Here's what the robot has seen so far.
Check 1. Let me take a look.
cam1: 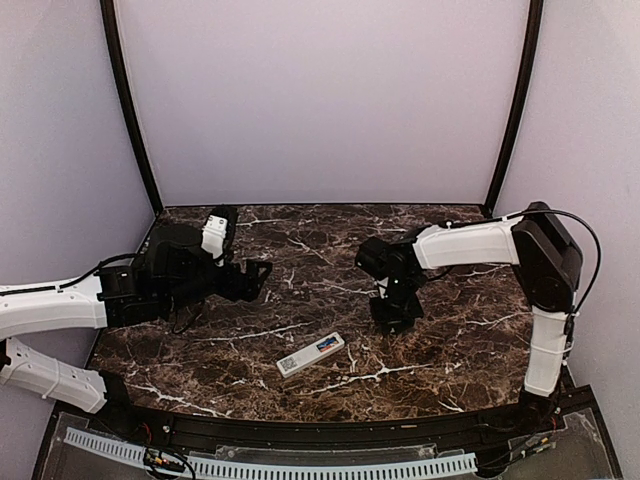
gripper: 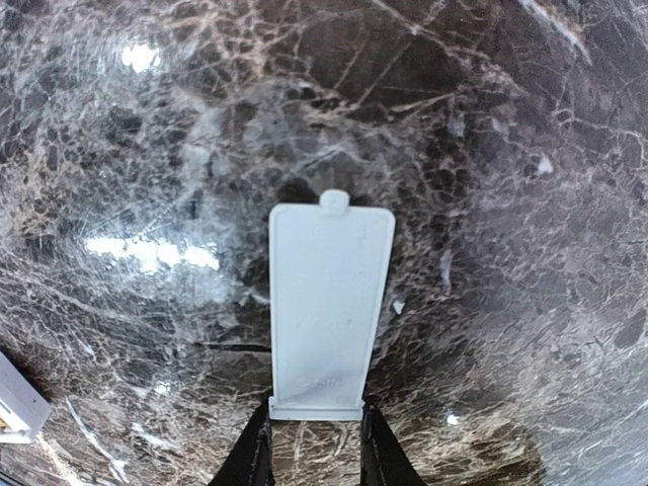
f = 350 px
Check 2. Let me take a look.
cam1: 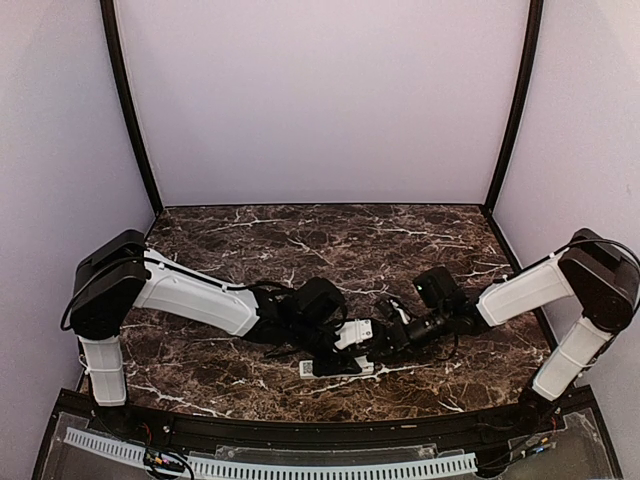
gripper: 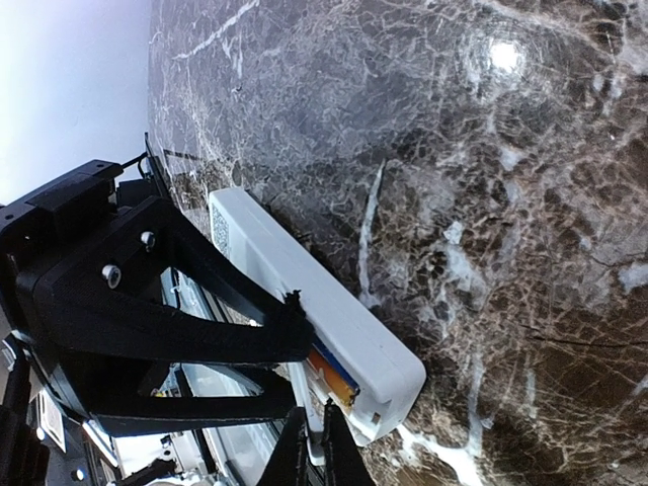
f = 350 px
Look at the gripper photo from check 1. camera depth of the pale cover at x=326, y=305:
7.5 centimeters
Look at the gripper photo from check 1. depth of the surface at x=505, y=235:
6.8 centimeters
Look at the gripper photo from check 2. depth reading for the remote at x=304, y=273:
12.8 centimeters
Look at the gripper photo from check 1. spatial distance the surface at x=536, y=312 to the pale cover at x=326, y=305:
5.6 centimeters
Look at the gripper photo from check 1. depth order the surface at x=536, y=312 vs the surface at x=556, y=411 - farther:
The surface at x=556, y=411
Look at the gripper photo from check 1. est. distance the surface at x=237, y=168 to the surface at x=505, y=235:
5.8 centimeters
